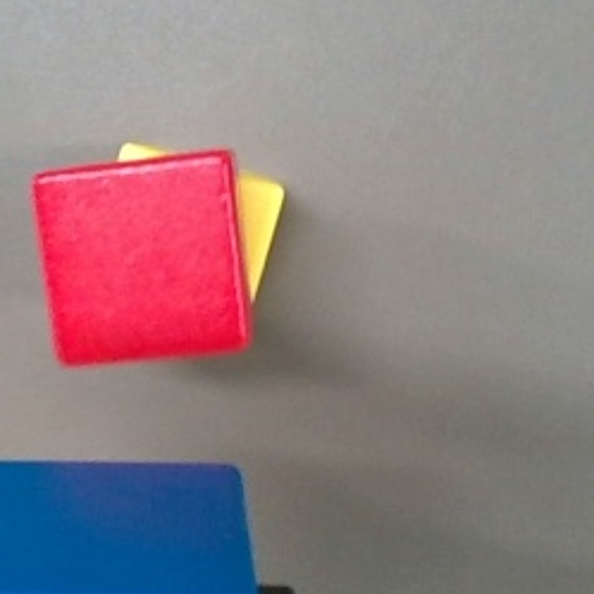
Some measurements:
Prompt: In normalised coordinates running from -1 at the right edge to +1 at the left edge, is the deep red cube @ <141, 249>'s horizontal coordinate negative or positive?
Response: positive

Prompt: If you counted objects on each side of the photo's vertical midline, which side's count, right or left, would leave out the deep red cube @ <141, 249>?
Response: right

